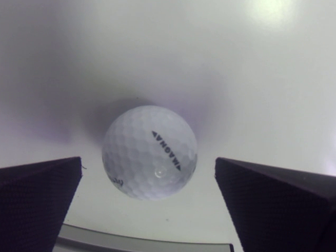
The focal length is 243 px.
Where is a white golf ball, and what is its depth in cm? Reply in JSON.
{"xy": [149, 153], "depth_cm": 9.2}
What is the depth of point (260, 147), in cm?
13.0
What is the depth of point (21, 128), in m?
0.132
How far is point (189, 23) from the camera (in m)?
0.100
